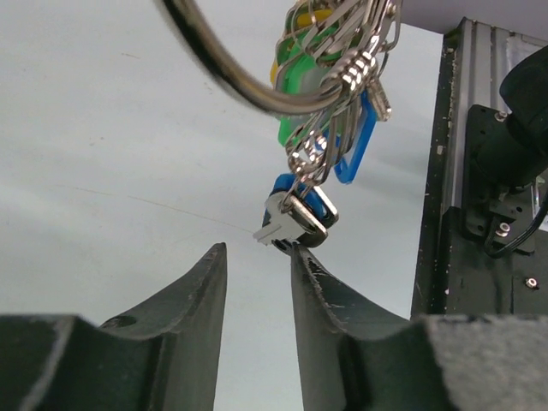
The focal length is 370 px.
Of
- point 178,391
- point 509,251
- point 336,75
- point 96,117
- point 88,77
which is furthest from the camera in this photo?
point 88,77

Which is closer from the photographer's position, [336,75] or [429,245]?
[336,75]

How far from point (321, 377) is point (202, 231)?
0.28 metres

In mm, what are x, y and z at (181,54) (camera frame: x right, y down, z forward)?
(-120, -197, 474)

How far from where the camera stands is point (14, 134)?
1.233 ft

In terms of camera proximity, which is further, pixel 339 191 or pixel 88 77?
pixel 88 77

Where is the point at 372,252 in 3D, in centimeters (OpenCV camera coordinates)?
(9.4, 4.4, 35.4)

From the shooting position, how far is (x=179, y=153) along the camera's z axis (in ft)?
1.27

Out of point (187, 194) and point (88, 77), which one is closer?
point (187, 194)

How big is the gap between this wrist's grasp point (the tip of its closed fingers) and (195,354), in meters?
0.07

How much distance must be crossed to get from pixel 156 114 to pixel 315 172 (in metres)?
0.34

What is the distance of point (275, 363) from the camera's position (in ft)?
0.95

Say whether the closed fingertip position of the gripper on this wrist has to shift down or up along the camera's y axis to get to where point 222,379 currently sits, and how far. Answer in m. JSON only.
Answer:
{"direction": "down", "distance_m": 0.114}

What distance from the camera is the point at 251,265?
331 mm

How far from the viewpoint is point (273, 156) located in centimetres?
40.2

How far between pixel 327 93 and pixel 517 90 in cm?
30.4

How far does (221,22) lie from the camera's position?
52.2 cm

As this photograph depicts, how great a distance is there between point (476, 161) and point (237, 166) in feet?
0.87

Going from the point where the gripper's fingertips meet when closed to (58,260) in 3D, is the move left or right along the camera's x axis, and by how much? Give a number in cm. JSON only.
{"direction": "left", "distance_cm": 18.1}

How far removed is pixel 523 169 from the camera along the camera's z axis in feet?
1.22

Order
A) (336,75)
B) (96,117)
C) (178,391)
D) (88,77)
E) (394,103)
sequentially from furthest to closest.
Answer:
1. (394,103)
2. (88,77)
3. (96,117)
4. (336,75)
5. (178,391)

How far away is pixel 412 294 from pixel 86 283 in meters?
0.29

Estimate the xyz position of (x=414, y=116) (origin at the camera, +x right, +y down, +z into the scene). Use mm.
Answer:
(175, -110, 462)

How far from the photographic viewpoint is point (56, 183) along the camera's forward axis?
0.35 metres

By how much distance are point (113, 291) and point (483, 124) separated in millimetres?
450

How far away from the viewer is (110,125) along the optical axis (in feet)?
1.30

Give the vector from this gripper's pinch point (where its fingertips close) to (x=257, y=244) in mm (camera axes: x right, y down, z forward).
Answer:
(-10, 17, 194)
